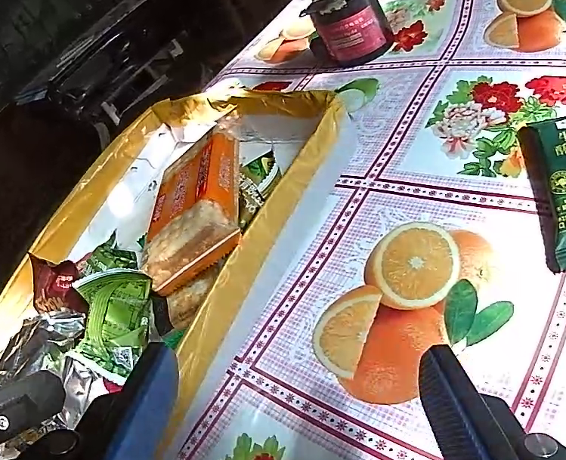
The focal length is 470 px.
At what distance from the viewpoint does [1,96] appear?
2541mm

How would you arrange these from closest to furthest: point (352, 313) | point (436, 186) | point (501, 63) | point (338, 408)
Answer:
point (338, 408) → point (352, 313) → point (436, 186) → point (501, 63)

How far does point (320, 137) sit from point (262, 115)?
88 mm

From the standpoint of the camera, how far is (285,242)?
0.240m

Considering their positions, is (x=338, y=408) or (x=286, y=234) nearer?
(x=338, y=408)

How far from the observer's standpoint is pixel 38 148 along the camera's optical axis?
268.9 centimetres

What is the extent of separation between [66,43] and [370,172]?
326.5 cm

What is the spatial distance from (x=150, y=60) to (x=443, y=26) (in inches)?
65.29

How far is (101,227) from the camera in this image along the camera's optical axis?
35.5 cm

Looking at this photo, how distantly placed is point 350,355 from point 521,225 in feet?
0.316

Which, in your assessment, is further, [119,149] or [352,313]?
[119,149]

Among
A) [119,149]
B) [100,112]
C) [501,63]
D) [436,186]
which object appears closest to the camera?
[436,186]

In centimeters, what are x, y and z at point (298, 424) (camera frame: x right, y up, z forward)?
(0.6, -8.1, 18.2)

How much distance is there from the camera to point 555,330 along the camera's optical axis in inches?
5.95

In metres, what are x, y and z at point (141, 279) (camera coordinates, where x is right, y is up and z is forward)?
(-0.073, -0.026, 0.231)

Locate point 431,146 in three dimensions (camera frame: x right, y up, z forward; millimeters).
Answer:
(85, 48, 255)

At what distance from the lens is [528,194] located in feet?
0.648

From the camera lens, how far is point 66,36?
2.812m

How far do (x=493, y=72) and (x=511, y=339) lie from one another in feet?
0.619

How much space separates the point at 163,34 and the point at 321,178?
174.3 cm

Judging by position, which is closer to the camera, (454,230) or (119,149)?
(454,230)

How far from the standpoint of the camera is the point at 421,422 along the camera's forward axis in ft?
0.513

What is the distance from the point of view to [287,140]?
0.323 meters
